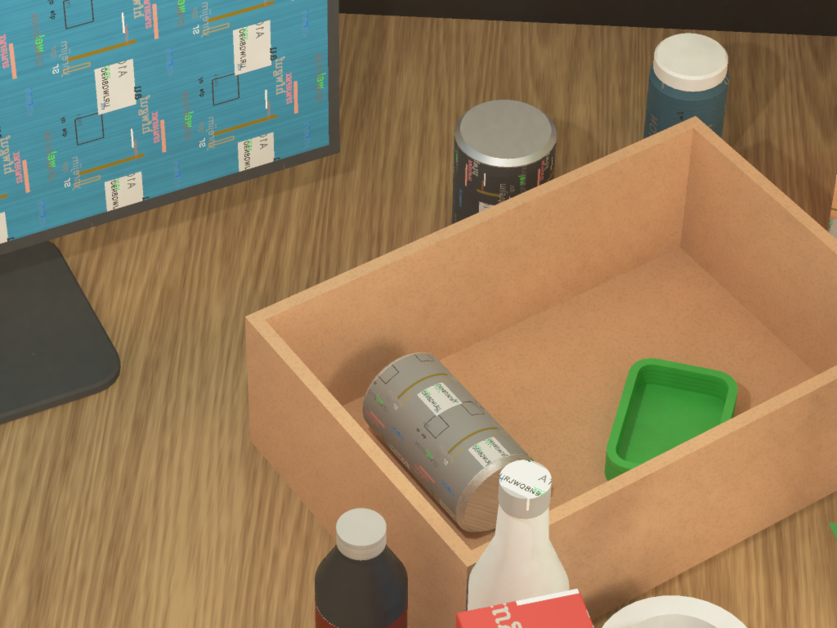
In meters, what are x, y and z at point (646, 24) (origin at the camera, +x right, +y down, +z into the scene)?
(0.186, -0.237, 2.219)

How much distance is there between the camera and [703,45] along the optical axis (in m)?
2.045

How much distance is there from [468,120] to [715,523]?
1.198 ft

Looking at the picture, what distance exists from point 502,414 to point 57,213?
34.2 centimetres

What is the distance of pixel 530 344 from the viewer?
6.401 ft

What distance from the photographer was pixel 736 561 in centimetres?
181.1

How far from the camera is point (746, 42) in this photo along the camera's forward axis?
220.9 cm

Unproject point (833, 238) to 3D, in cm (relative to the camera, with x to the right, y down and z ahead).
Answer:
(28.5, -5.2, 186.3)

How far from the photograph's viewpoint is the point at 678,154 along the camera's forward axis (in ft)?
6.413

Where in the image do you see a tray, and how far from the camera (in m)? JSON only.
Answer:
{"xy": [665, 410], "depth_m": 1.901}

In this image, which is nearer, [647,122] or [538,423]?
[538,423]

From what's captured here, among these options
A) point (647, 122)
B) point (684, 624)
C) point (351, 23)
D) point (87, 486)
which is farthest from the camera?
point (351, 23)

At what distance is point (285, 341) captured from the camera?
1.825 meters

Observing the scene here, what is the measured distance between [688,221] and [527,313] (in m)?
0.143

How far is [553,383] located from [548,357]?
0.026 meters

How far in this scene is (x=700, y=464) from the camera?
1.732 meters

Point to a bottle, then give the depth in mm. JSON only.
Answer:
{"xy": [519, 542], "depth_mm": 1565}

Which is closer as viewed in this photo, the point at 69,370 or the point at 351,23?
the point at 69,370

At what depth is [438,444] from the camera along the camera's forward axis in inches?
70.85
